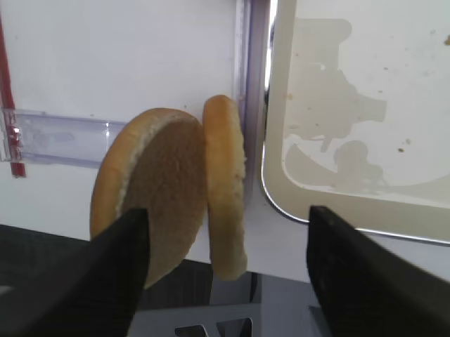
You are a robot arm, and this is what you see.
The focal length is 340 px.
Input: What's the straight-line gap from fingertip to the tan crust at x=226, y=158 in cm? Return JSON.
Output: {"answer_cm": 2.9}
